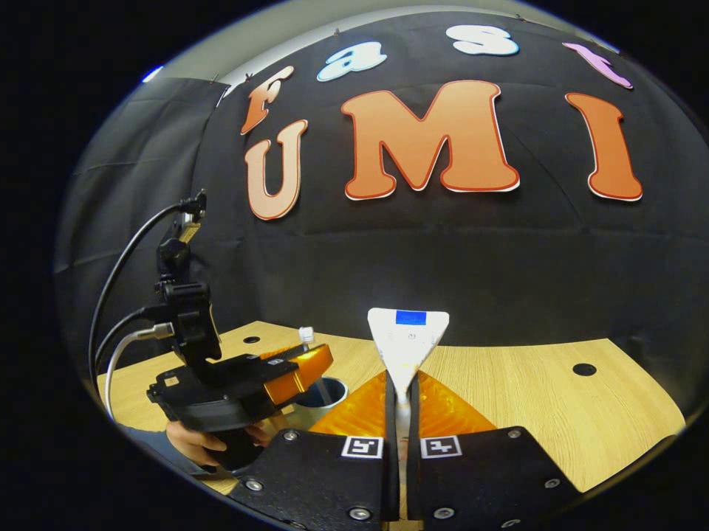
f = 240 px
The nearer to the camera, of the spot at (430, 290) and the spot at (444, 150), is the spot at (444, 150).
